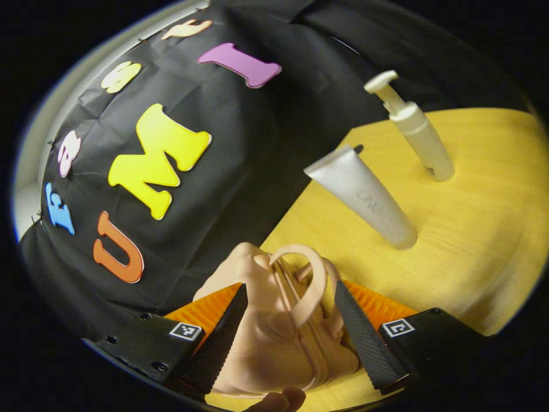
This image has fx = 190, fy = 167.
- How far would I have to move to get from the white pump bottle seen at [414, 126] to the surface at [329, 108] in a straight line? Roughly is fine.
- 42 cm or so.
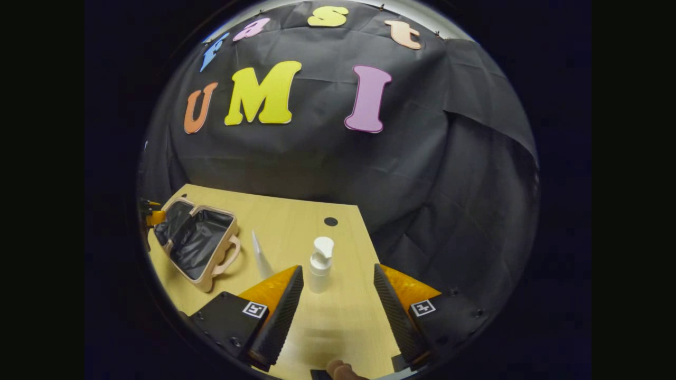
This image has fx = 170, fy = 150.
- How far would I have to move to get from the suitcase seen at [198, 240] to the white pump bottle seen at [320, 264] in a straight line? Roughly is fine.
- 45 cm or so.
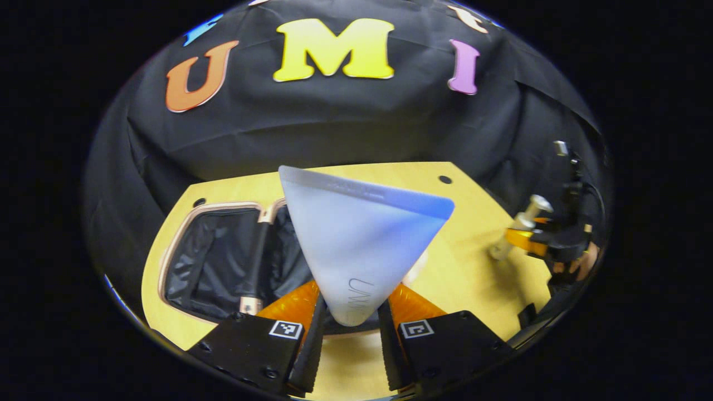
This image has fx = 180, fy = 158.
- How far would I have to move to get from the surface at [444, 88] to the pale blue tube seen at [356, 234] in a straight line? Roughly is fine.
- 63 cm or so.
